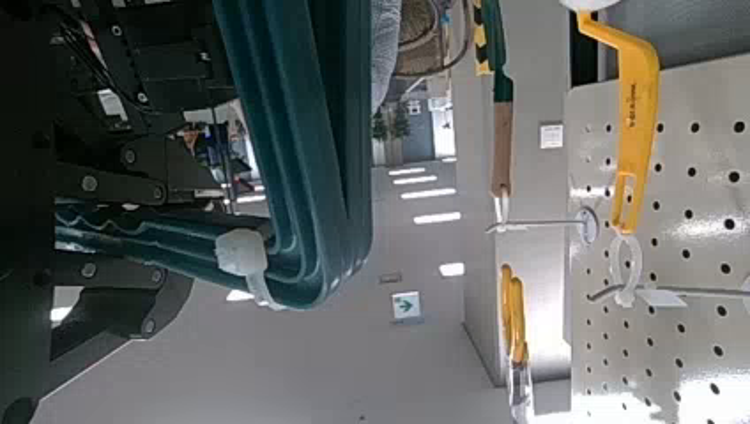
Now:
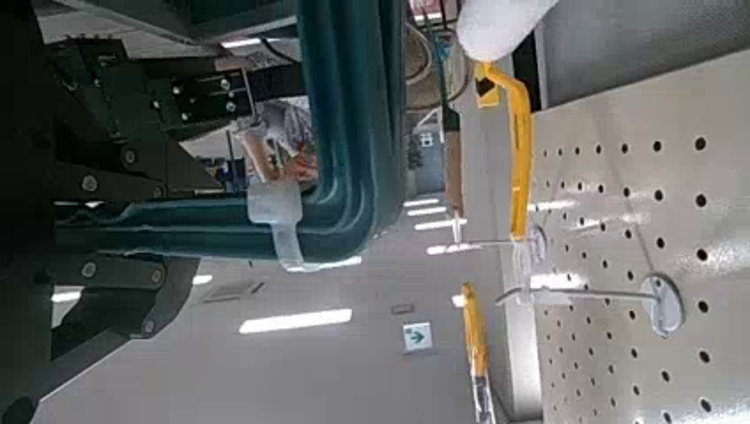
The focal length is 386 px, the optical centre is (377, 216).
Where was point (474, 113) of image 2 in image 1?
[471, 81]
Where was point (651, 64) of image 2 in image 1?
out of view
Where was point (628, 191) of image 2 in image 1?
[737, 176]
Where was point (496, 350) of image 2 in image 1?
[483, 319]
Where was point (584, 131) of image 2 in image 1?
[674, 106]
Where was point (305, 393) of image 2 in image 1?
[294, 360]
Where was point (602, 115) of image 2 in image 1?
[706, 88]
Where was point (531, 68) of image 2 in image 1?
hidden
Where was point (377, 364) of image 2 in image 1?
[366, 332]
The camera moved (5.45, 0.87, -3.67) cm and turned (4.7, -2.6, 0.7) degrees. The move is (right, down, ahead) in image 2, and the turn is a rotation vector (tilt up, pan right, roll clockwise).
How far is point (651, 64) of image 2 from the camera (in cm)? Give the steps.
In image 1: out of view, so can't triangulate
Depth: about 25.6 cm
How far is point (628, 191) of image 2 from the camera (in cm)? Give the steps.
In image 1: (737, 176)
Lens distortion: small
Without the rotation = (737, 176) rotated by (-4.7, 2.6, -0.7) degrees = (769, 202)
Shift in x = 769 - 628 = 141 px
Pixels from centre = 769 - 377 = 392 px
Depth = (focal length * move right - pixels from centre * move ahead) / shift = (386 * 5.45 - 392 * (-3.67)) / 141 = (2103.7 - (-1438.64)) / 141 = 3542.34 / 141 = 25.1 cm
